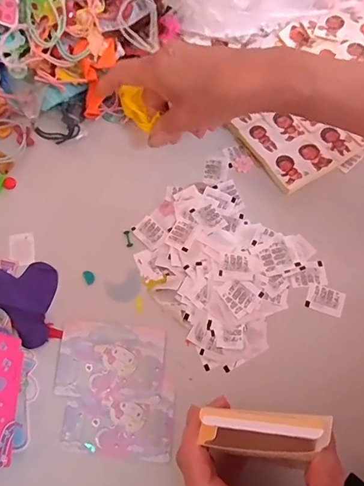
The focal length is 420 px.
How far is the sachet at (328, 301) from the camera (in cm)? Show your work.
Opposite edges: (307, 293), (343, 306)
True size ≈ 3.4 cm
Apparent size = √((343 - 307)² + (306 - 293)²) = 38 px
Distance from the camera = focal length · true size / apparent size = 420 · 3.4 / 38 = 37.6 cm
